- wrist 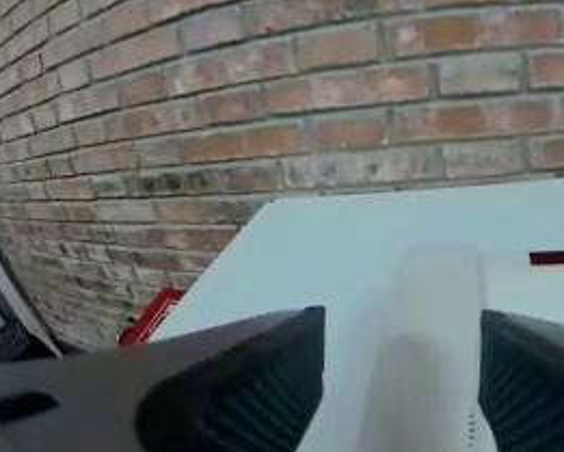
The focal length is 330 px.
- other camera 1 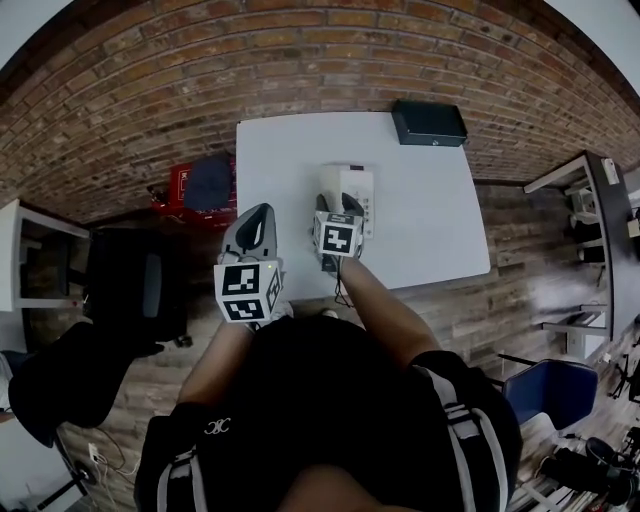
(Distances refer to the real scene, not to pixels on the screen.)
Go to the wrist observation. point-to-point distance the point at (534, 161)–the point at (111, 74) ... 740 millimetres.
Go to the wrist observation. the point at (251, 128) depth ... 512 millimetres.
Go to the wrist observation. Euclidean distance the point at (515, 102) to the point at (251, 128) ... 394 millimetres.
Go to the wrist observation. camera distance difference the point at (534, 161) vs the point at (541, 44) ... 80 millimetres.
